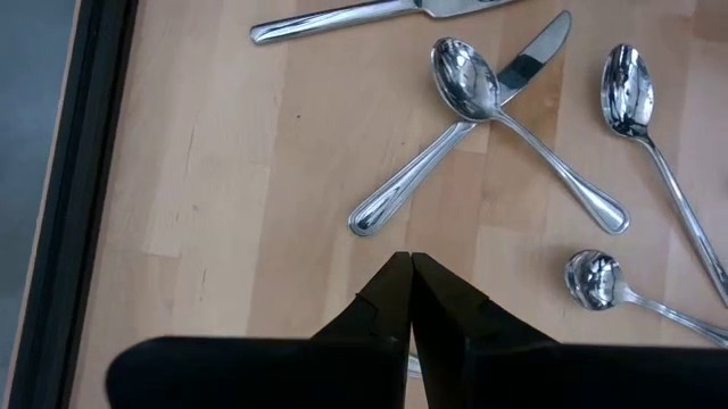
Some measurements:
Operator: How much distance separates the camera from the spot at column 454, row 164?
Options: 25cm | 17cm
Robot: 25cm
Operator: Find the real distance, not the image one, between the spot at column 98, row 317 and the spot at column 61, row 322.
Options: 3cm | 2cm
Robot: 2cm
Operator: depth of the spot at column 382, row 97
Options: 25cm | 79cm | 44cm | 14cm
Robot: 25cm
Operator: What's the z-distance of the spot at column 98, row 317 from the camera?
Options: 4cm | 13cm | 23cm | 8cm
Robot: 23cm
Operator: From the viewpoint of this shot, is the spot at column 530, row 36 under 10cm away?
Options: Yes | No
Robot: No
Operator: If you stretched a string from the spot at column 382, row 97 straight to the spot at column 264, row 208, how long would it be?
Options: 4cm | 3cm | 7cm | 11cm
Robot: 11cm
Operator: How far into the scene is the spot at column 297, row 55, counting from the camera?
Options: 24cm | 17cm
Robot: 24cm
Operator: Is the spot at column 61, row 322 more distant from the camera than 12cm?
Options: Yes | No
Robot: Yes
